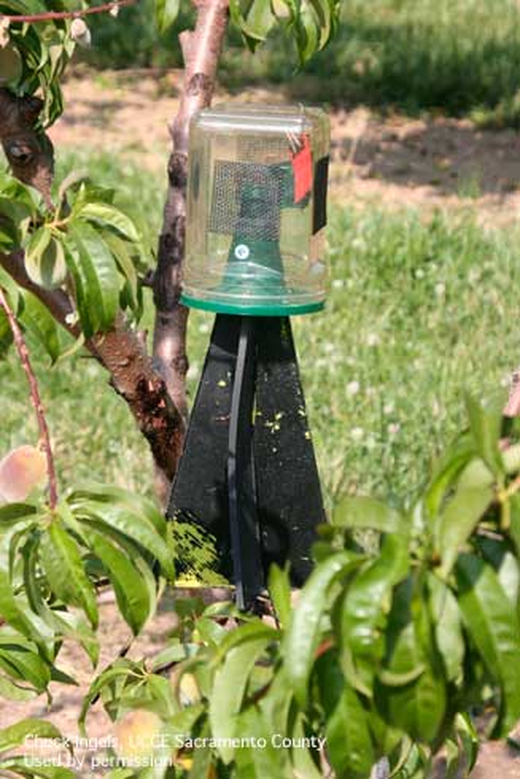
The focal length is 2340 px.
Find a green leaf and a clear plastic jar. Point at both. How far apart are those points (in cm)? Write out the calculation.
Green leaf: pixel (412, 668), depth ≈ 122.8 cm
Clear plastic jar: pixel (256, 210), depth ≈ 173.1 cm
Gap across the image ≈ 29.1 cm
Depth gap = 173.1 - 122.8 = 50.3 cm
Straight-line distance = sqrt(gap across the image^2 + depth gap^2) = sqrt(29.1^2 + 50.3^2) = 58.1 cm
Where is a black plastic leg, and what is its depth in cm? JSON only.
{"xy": [244, 476], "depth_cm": 174.4}
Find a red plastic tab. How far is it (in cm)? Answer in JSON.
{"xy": [302, 170], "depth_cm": 171.4}
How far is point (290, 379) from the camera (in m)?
1.76
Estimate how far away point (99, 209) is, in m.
1.58
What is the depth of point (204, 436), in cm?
176.2
